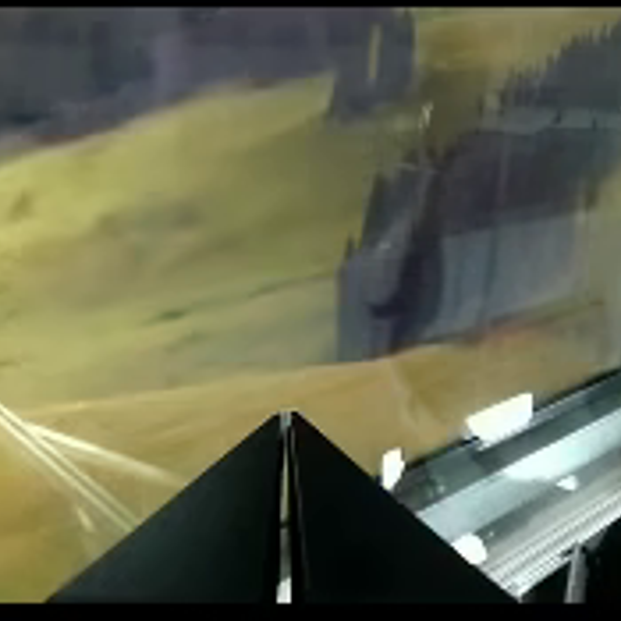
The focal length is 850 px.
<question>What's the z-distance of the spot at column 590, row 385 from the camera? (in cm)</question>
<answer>approximately 70.1 centimeters</answer>
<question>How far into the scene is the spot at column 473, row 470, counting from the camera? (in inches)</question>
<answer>approximately 24.4 inches</answer>
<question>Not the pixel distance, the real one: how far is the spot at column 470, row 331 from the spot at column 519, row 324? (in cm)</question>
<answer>approximately 5.6 centimeters</answer>
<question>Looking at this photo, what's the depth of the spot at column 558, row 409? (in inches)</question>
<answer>approximately 26.6 inches</answer>
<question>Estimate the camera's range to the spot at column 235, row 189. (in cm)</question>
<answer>approximately 41.2 centimeters</answer>
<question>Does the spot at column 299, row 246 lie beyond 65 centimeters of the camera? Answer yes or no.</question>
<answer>no</answer>
